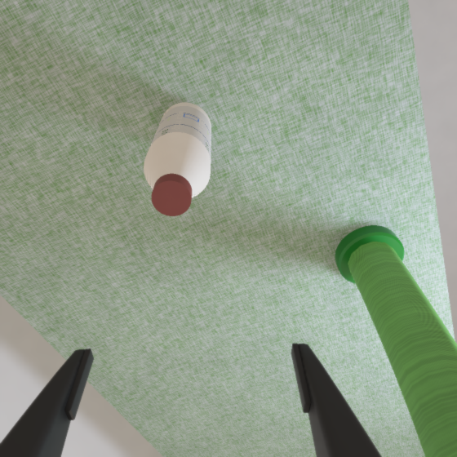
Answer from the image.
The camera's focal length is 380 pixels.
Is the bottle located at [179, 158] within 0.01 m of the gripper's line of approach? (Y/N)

N.

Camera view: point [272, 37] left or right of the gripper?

Right.

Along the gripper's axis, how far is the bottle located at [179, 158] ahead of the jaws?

Around 19.1 cm.

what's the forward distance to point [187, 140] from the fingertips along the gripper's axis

Around 21.1 cm.

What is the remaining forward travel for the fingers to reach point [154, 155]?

Around 20.1 cm.

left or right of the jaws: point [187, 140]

Left.

